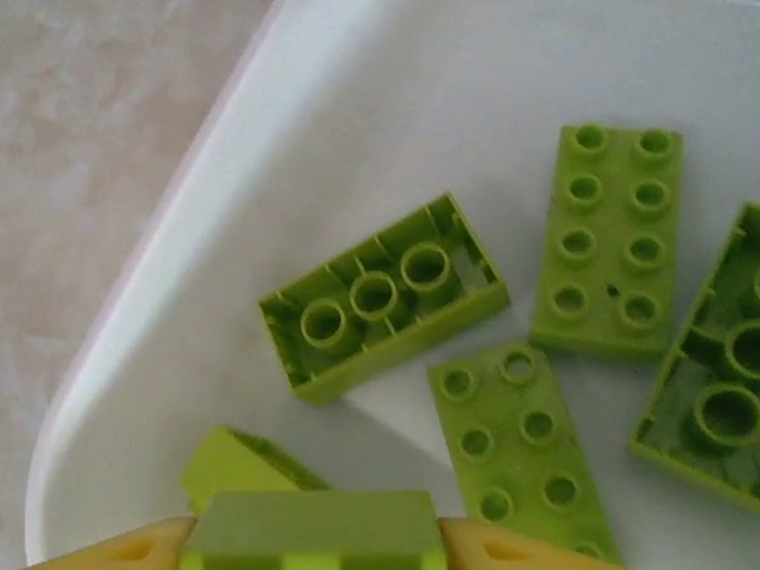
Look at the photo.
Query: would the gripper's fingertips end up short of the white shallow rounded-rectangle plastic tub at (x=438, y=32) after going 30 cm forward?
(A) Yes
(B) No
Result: B
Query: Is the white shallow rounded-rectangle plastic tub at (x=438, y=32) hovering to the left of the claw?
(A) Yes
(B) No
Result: B
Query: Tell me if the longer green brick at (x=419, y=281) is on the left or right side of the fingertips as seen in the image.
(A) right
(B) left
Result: A
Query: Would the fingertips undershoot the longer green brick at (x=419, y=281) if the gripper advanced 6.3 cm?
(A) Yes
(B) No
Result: A
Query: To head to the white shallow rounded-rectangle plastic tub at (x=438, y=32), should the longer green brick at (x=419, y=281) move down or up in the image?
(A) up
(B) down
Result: A
